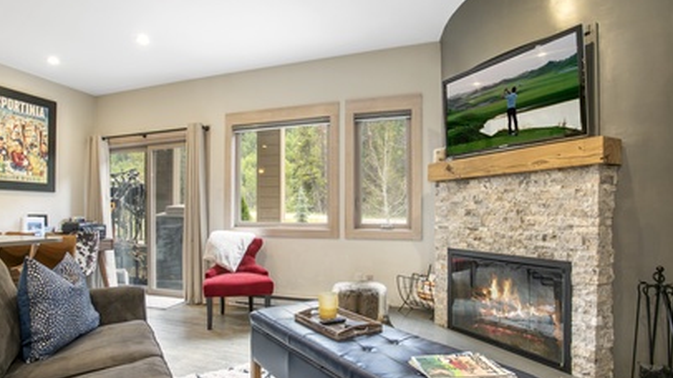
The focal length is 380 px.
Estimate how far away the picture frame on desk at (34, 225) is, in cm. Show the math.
Edge pixels: (22, 224), (48, 224)
True size ≈ 30.9 cm
Apparent size = 48 − 22 = 26 px
Distance from the camera = focal length × true size ÷ apparent size = 380 × 30.9 ÷ 26 = 451.6 cm
